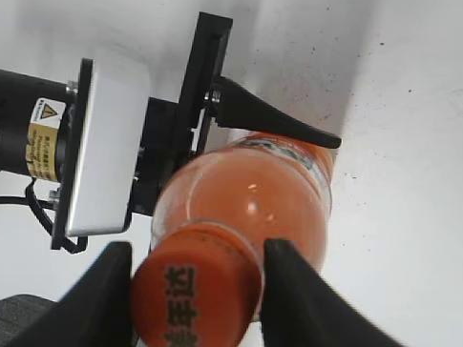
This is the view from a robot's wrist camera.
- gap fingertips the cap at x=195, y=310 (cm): 1.8
